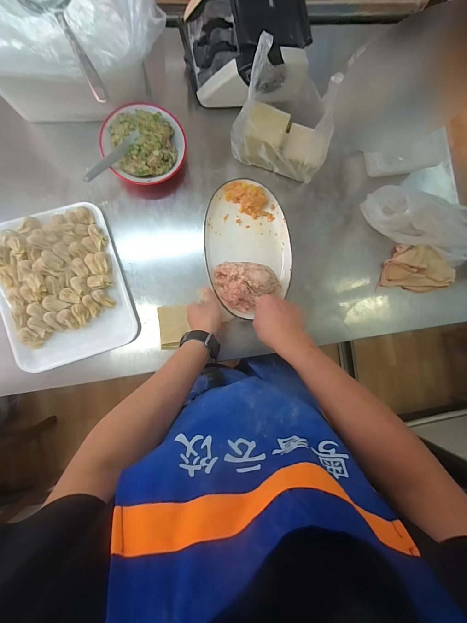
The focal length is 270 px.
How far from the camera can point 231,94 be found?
0.589 meters

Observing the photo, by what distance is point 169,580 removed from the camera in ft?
0.570

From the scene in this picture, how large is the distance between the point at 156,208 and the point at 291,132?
1.112 feet

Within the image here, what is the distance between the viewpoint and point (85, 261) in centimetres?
59.4

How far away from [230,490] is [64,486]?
185 mm

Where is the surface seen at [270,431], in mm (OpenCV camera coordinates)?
(44, 143, 323)

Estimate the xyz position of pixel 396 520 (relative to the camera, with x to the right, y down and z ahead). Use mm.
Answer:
(149, 190, 248)

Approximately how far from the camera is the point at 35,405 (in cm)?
128.7

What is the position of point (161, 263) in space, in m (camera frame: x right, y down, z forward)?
(-0.166, -0.111, 0.630)

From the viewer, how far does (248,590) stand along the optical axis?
149 mm

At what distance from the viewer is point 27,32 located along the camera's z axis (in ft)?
1.413

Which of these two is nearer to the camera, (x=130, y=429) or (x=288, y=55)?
(x=130, y=429)

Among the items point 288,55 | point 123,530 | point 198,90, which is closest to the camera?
point 123,530

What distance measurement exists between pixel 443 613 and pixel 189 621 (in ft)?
0.506

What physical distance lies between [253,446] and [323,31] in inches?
38.75

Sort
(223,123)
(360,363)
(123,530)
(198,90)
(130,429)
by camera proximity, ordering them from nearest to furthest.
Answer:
(123,530) → (130,429) → (198,90) → (223,123) → (360,363)

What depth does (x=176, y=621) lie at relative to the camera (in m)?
0.153

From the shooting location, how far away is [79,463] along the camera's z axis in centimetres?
30.8

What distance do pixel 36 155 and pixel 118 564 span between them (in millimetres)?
783

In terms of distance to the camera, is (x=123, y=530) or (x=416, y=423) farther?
(x=416, y=423)

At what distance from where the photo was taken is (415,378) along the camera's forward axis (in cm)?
162.1

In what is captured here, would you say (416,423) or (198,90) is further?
(416,423)

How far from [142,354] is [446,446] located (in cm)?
191.3
